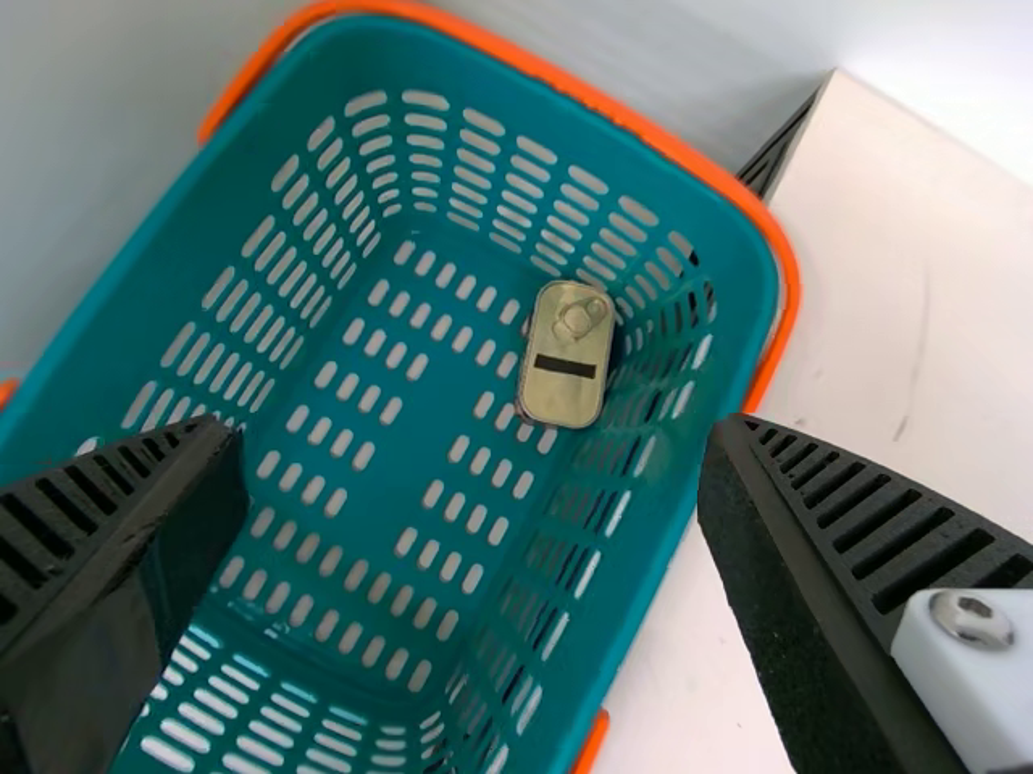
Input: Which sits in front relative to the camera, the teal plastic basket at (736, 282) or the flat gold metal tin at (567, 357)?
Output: the teal plastic basket
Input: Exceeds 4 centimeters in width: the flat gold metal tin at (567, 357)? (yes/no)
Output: yes
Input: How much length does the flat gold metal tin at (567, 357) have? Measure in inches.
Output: 4.0 inches
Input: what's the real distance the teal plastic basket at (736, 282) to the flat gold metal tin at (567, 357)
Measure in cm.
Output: 13.9 centimeters
